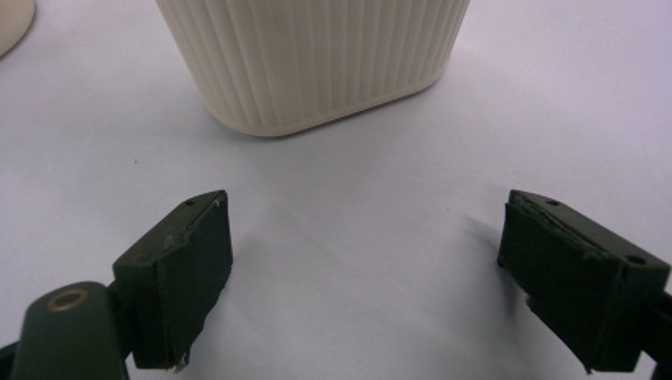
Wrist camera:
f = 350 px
farther target (the surface at (585, 143), the surface at (61, 285)): surface at (585, 143)
range to the surface at (18, 30) (centimeters): 14.3
the surface at (170, 168) camera depth (centimeters): 11.8
depth of the surface at (221, 333) (centimeters): 9.4
the surface at (579, 320) distance from lens (centimeters): 6.4
